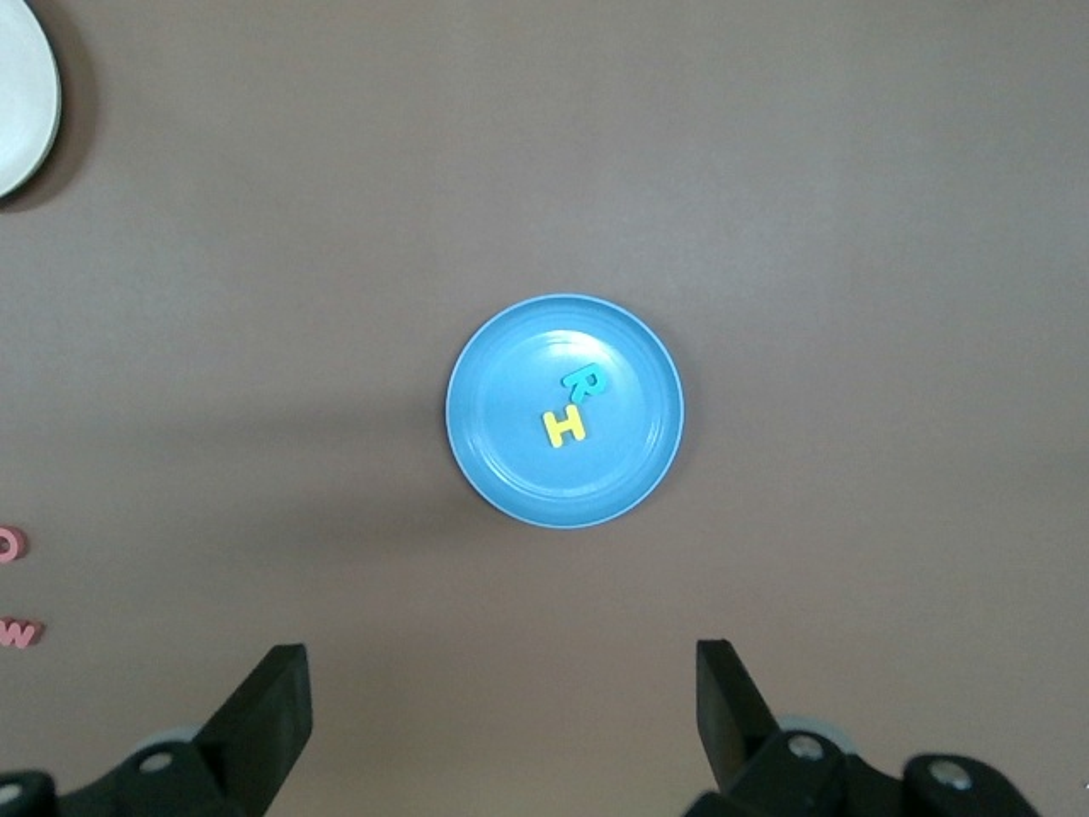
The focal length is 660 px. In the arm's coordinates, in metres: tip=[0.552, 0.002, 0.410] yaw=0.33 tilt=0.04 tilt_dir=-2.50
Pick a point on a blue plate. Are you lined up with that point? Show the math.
Blue plate: pixel (565, 400)
Spot straight below the gripper: (549, 420)
Error right in the image ≈ 0.013 m
Error up in the image ≈ 0.018 m
Image right, in the arm's axes = (cos(yaw), sin(yaw)) = (cos(0.33), sin(0.33)) = (0.946, 0.324)
Image up, in the arm's axes = (-sin(yaw), cos(yaw)) = (-0.324, 0.946)
Move = error right × image right + error up × image up = 0.013 × (0.946, 0.324) + 0.018 × (-0.324, 0.946) = (0.006, 0.021) m
Goal = tip + move = (0.552, 0.002) + (0.006, 0.021) = (0.558, 0.023) m
Distance to move = √(0.006² + 0.021²) = 0.022 m
Lined up (within 0.02 m)? 0.022 ≥ 0.02, so no
